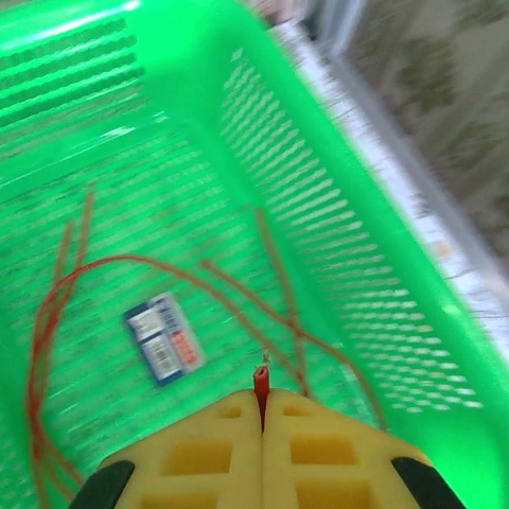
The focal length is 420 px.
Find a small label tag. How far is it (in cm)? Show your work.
Location: (162, 333)
Edges: (147, 302), (183, 374)
Span in pixels = √((183 − 147)² + (374 − 302)²) = 80 px
Actual span ≈ 5.3 cm
Depth = focal length × actual span ÷ span in pixels = 420 × 5.3 ÷ 80 = 27.8 cm
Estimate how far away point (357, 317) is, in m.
0.262
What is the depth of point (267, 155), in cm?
27.5
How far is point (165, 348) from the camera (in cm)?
26.8
